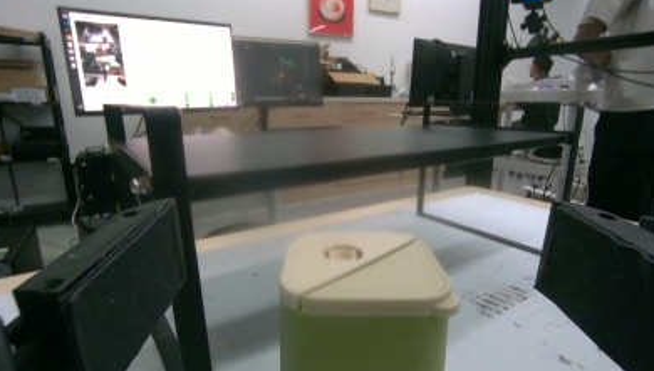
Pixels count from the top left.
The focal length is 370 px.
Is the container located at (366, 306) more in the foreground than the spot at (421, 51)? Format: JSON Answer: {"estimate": true}
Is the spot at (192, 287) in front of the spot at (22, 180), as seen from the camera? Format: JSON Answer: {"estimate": true}
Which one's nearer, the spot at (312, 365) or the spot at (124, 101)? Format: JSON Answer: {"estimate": "spot at (312, 365)"}
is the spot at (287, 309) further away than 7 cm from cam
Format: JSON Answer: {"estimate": true}
